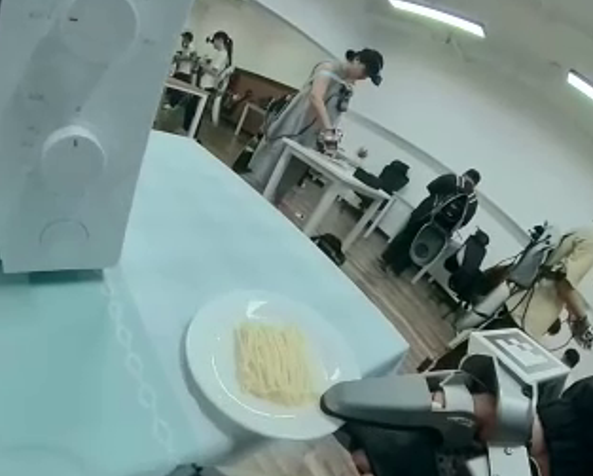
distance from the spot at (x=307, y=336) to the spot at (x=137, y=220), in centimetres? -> 24.3cm
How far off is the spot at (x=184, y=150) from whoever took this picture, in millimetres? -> 698mm
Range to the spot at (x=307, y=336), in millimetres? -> 279mm
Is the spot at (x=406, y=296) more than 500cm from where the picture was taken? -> no
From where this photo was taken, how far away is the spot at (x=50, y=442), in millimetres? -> 86mm
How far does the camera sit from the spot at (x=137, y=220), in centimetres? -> 32.1cm
